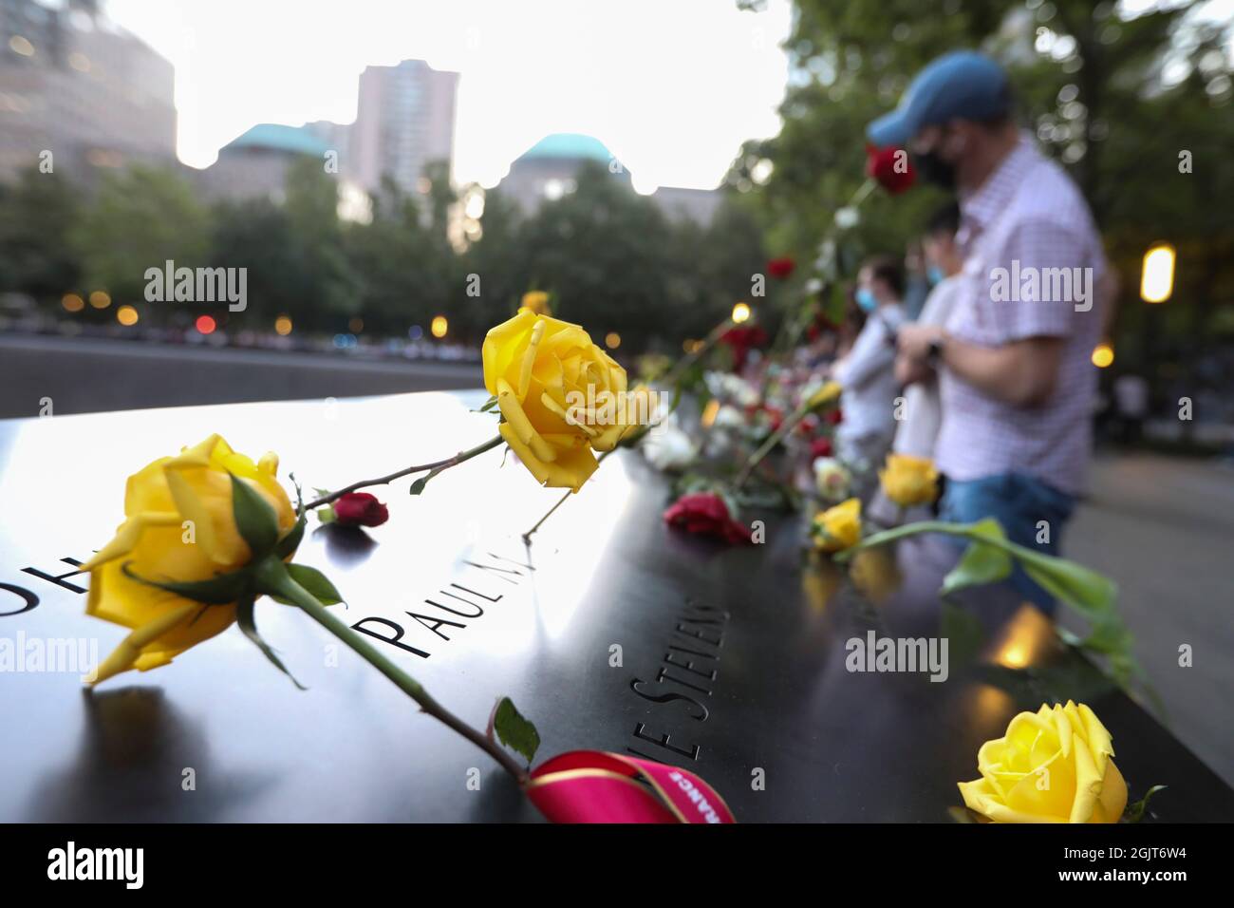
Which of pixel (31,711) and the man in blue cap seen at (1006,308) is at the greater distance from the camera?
The man in blue cap seen at (1006,308).

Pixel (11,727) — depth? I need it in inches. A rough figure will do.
30 in.

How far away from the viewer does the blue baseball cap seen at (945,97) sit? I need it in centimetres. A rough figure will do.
184 cm.

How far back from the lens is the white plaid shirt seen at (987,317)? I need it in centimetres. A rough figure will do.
173 cm.

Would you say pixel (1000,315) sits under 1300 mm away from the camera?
Nope.

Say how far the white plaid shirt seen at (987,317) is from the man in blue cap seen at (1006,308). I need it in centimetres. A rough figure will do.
5 cm.

